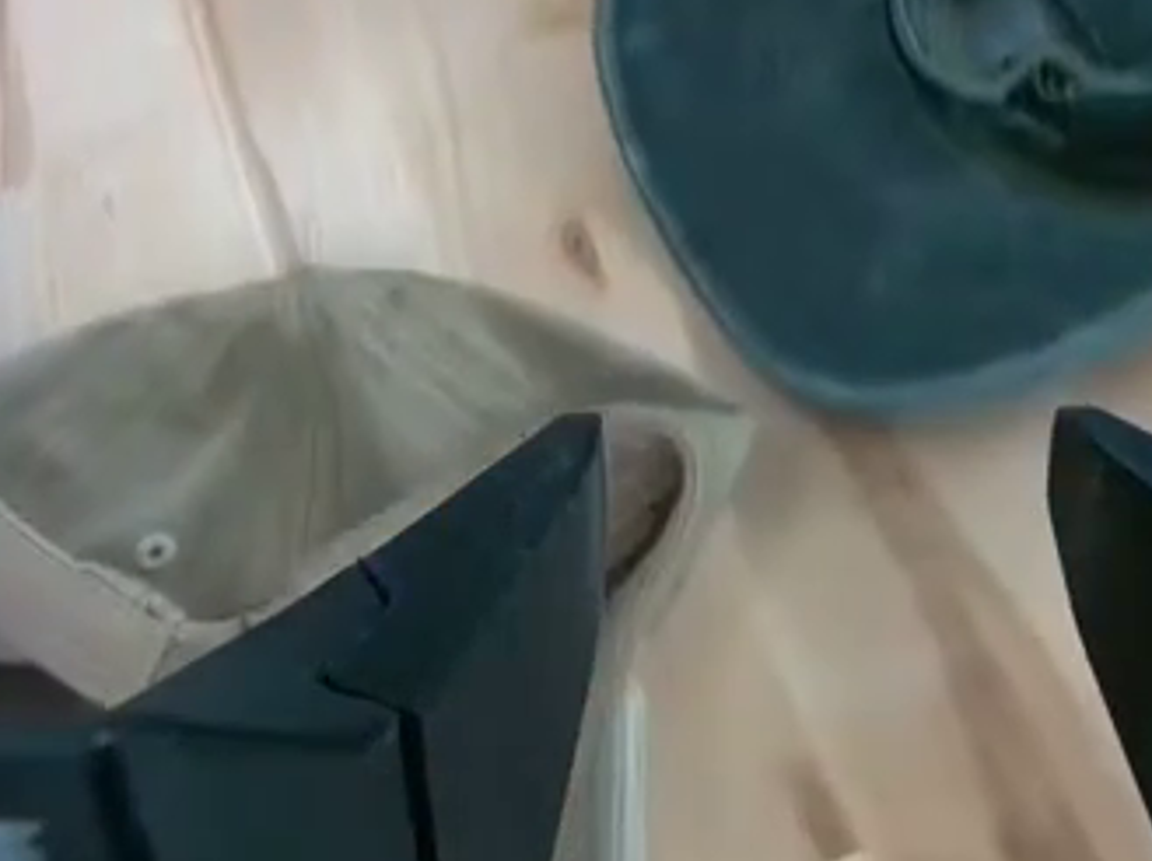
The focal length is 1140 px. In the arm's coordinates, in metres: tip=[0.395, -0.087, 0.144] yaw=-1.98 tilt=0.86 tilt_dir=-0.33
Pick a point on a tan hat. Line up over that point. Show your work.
Tan hat: pixel (159, 460)
Where the gripper would land: (856, 712)
Error right in the picture ≈ -0.157 m
Error up in the picture ≈ 0.053 m
Picture right, in the arm's axes = (cos(yaw), sin(yaw)) = (cos(-1.98), sin(-1.98)) = (-0.398, -0.917)
Picture up, in the arm's axes = (-sin(yaw), cos(yaw)) = (0.917, -0.398)
Move = error right × picture right + error up × picture up = -0.157 × (-0.398, -0.917) + 0.053 × (0.917, -0.398) = (0.111, 0.123) m
Target = tip + move = (0.395, -0.087) + (0.111, 0.123) = (0.506, 0.036) m
Length of the move = √(0.111² + 0.123²) = 0.166 m
Lined up already (within 0.02 m)? 0.166 ≥ 0.02, so no
